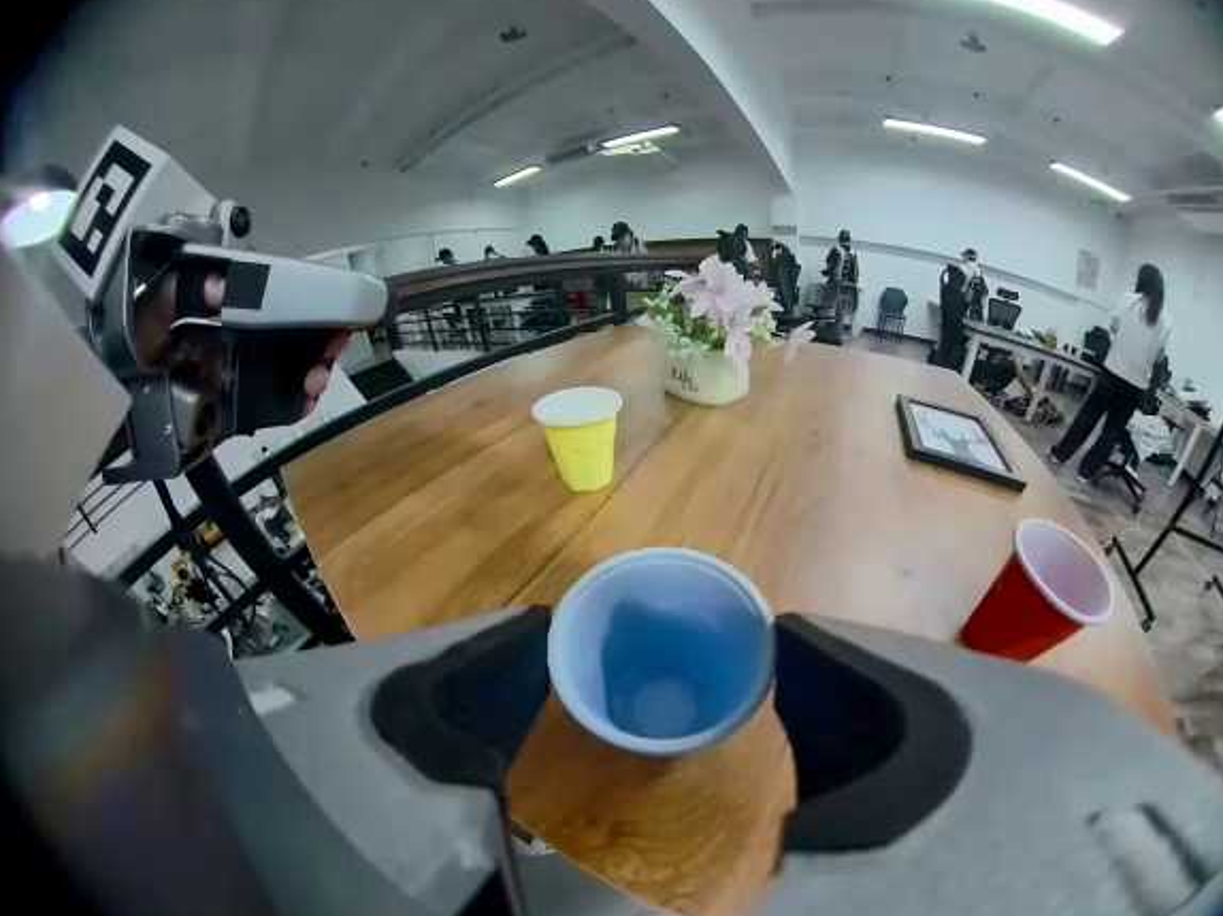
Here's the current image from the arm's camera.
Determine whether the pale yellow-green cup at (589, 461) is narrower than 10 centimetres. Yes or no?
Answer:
yes
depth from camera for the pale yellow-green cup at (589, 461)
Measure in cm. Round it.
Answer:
27 centimetres.
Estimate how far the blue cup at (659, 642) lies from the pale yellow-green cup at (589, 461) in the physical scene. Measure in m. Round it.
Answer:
About 0.18 metres.
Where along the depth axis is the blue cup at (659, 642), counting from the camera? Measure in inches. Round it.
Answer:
4 inches from the camera.
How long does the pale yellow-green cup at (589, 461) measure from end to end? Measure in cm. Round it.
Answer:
It's 10 centimetres long.
